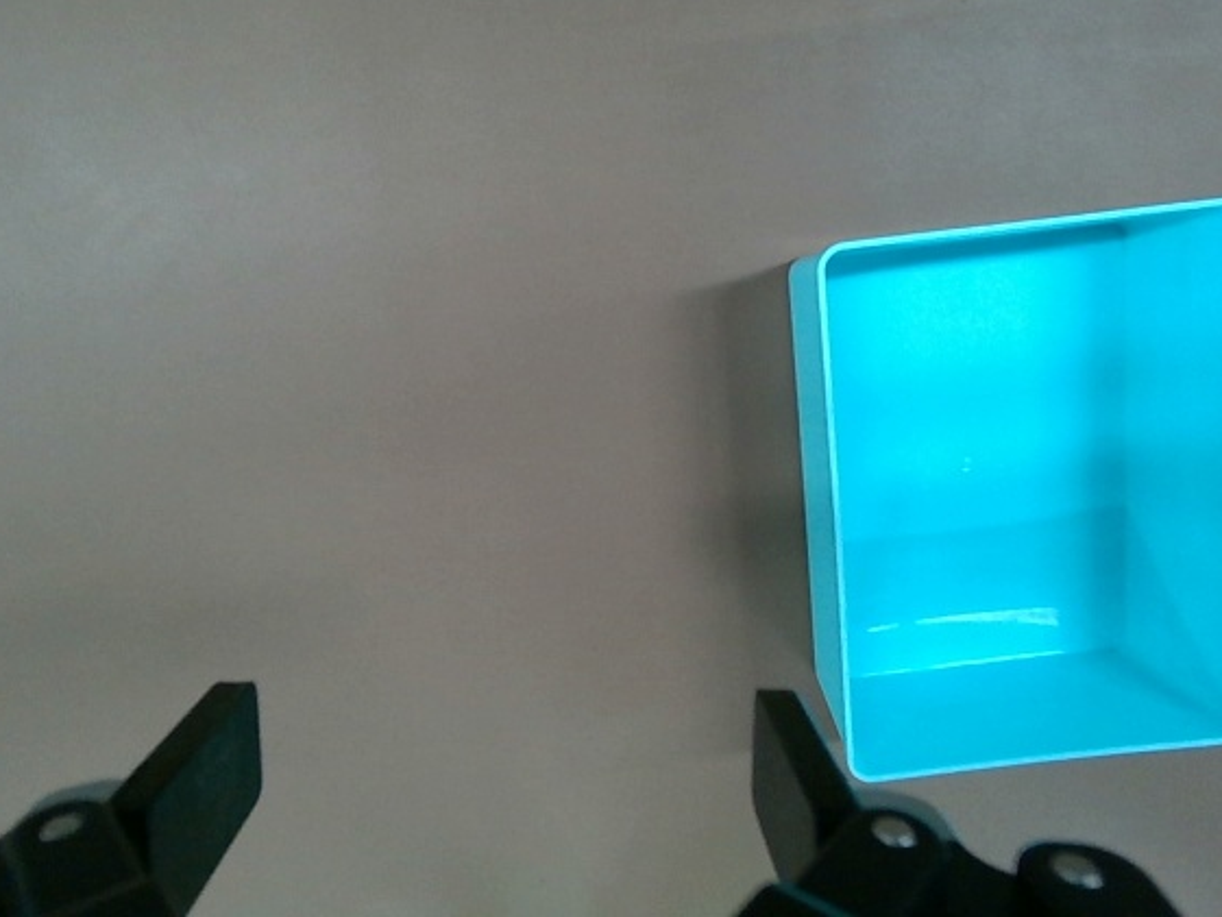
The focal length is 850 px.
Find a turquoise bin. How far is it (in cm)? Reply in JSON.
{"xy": [1027, 395], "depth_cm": 56.6}
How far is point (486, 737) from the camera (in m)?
0.608
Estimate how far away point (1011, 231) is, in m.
0.543
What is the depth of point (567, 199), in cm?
54.1
